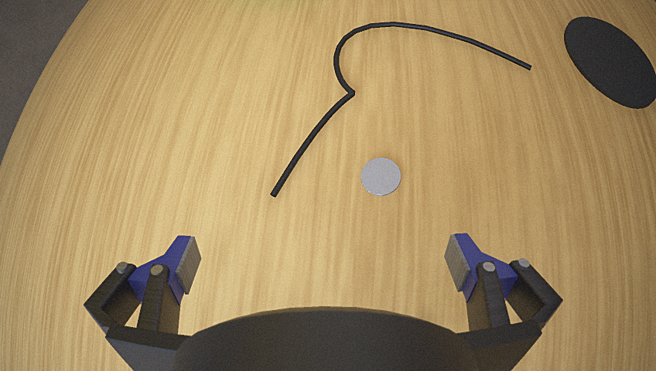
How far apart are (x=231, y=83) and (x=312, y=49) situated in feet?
0.217

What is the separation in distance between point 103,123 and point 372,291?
0.908 feet

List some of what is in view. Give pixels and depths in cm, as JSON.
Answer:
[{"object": "coaster", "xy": [611, 62], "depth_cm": 17.7}, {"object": "coin", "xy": [380, 176], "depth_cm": 18.2}]

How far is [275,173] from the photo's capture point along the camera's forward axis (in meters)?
0.197

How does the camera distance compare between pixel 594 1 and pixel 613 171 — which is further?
pixel 594 1

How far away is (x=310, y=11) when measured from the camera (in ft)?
0.820

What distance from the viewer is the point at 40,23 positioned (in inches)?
12.65

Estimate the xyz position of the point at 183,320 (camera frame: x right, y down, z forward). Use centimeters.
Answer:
(-8.7, 8.2, 17.3)

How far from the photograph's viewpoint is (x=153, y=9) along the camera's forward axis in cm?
31.5

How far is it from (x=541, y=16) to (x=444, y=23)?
93 mm

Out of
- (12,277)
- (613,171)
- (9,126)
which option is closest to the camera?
(613,171)

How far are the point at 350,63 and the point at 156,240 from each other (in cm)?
18.1

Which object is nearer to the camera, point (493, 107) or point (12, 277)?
point (493, 107)

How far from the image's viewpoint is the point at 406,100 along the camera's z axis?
0.655 feet

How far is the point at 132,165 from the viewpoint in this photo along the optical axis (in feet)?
0.738

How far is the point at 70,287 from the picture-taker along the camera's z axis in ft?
0.646

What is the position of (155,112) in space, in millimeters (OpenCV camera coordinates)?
(-143, -61, 241)

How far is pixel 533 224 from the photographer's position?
15.6 centimetres
